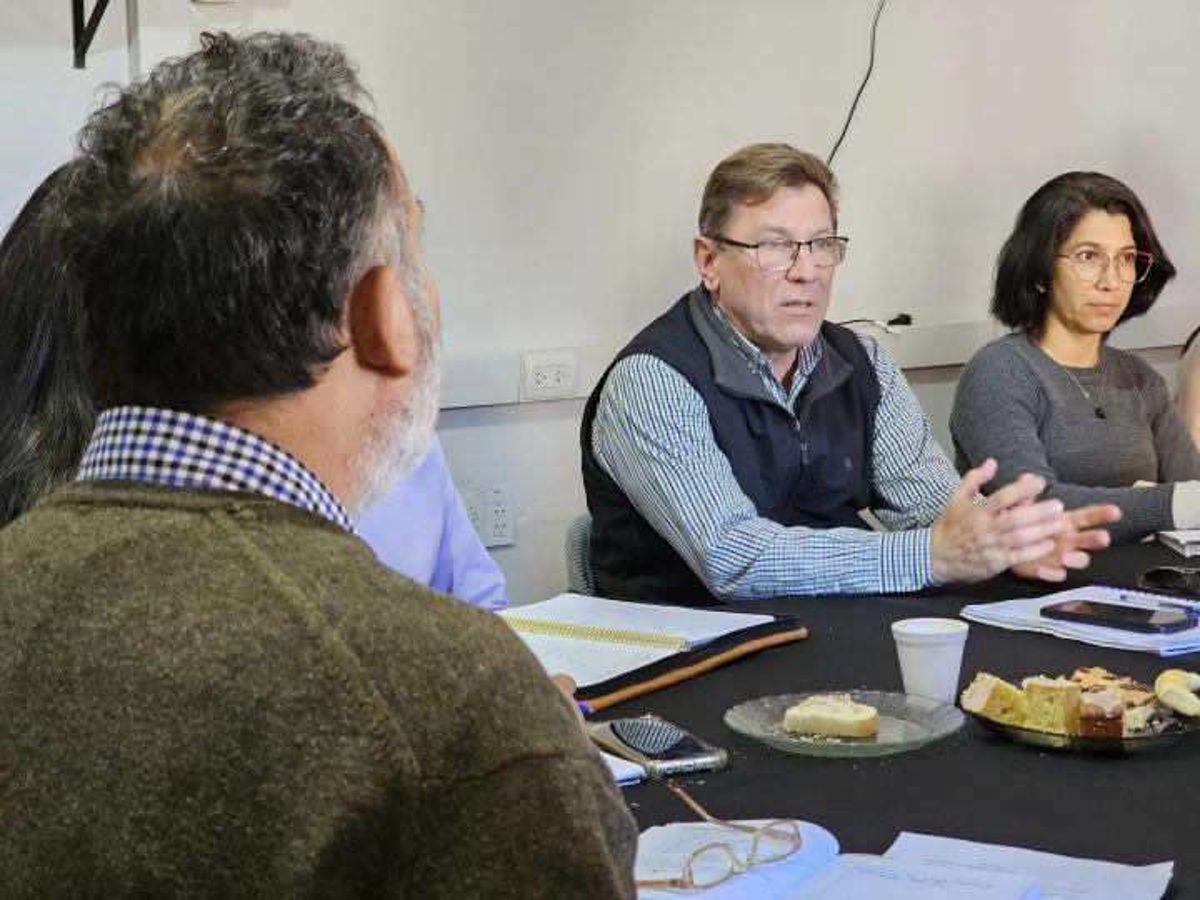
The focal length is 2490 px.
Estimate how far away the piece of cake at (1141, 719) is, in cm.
214.8
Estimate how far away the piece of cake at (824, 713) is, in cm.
216.0
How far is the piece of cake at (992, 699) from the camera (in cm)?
218.5
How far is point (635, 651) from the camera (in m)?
2.45
